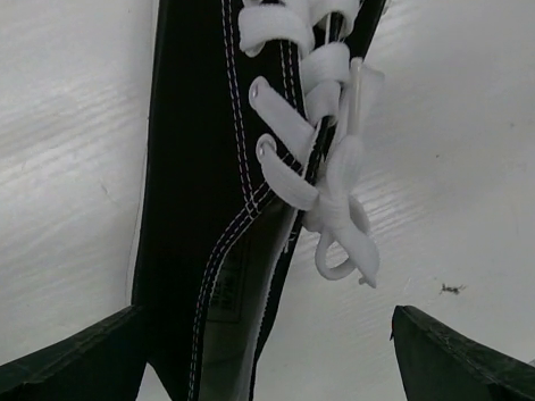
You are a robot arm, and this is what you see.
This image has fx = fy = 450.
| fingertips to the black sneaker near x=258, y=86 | 7 centimetres. |
